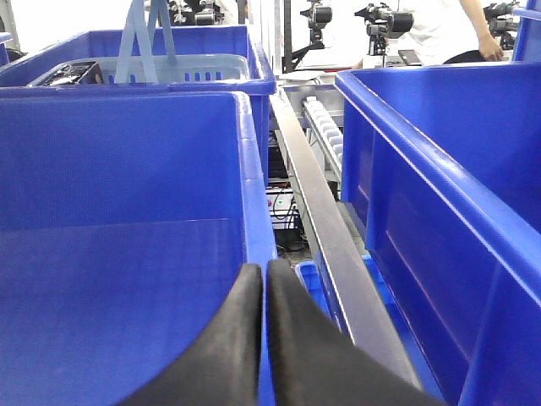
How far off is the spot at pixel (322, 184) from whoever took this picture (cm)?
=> 54.5 centimeters
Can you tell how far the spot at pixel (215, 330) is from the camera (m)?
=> 0.082 meters
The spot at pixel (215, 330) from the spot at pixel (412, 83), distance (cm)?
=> 47.0 centimeters
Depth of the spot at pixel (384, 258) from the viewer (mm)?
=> 416 millimeters
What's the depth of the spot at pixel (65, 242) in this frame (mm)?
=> 474 millimeters
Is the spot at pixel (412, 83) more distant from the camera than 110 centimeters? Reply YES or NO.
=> NO
